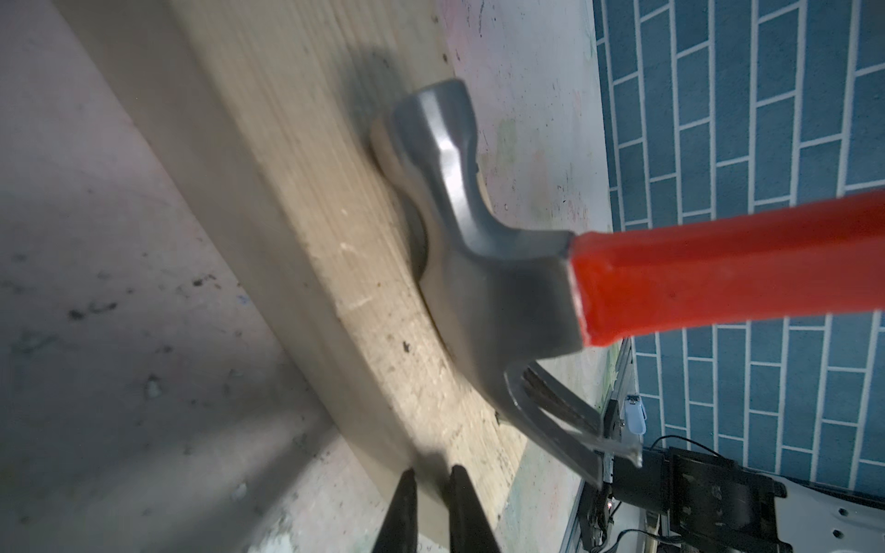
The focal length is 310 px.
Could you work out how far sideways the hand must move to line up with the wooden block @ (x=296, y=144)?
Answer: 1.0 inches left
